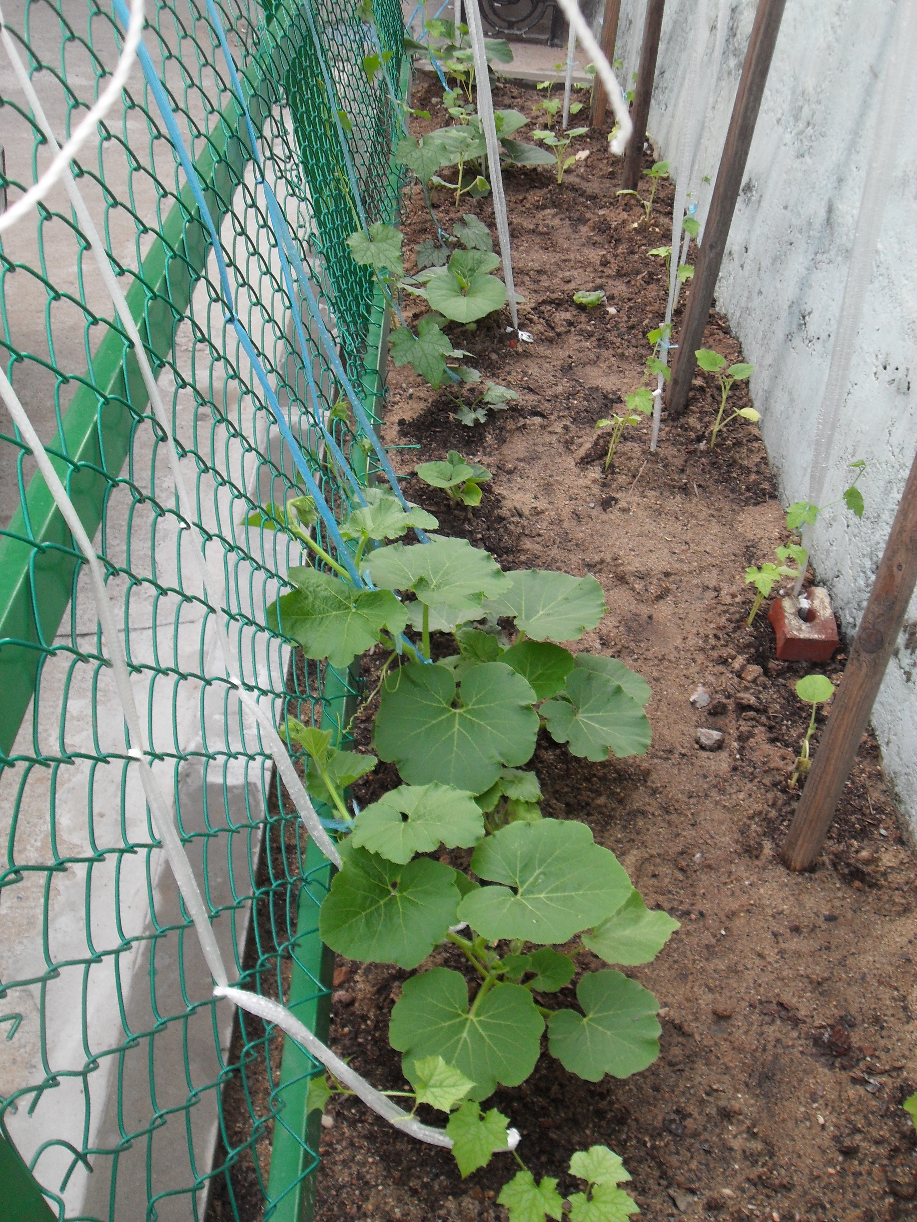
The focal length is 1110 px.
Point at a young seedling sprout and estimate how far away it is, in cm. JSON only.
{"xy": [813, 511], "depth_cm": 160.1}
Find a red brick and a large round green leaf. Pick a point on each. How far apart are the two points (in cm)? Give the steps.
Red brick: at (803, 631), depth ≈ 166.7 cm
Large round green leaf: at (543, 882), depth ≈ 120.2 cm
Gap in the image plane ≈ 50.0 cm
Depth gap = 166.7 − 120.2 = 46.5 cm
Straight-line distance = √(gap in the image plane² + depth gap²) = √(50.0² + 46.5²) = 68.3 cm
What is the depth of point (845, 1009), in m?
1.32
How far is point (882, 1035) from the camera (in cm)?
129.3
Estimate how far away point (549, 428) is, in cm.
214.3
